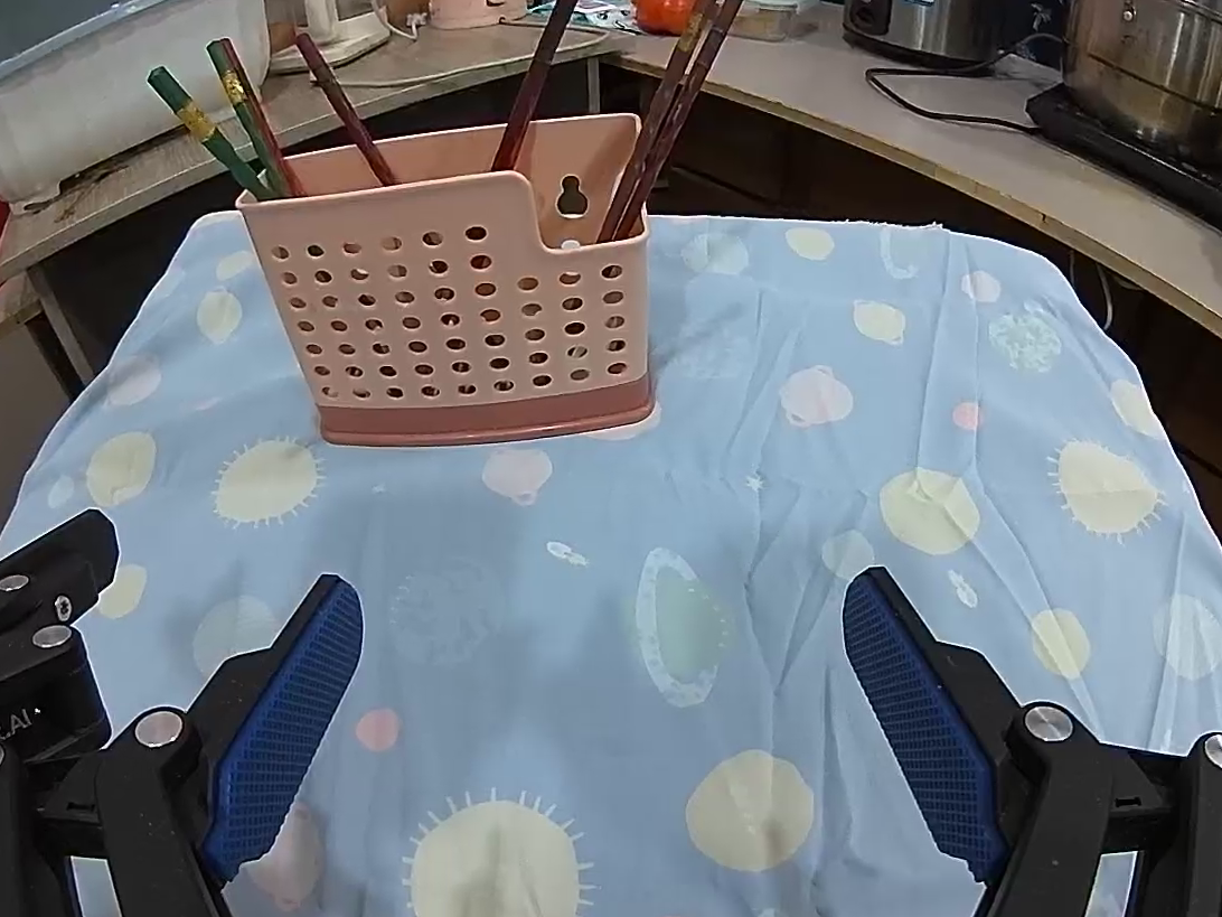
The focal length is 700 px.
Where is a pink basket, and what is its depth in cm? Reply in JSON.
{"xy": [447, 308], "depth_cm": 31.3}
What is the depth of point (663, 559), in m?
0.30
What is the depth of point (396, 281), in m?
0.30
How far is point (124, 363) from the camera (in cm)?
40.8
